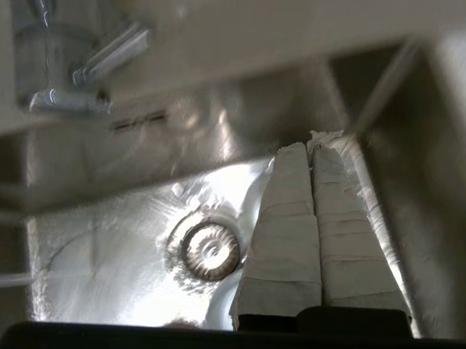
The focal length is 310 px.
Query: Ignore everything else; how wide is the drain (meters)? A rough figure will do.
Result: 0.08 metres.
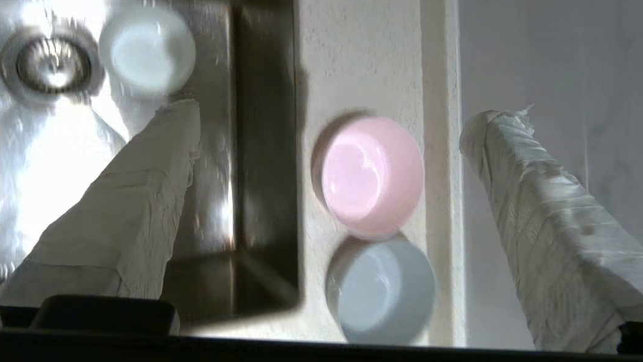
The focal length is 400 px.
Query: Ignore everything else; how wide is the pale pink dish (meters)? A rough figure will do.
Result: 0.13 metres.
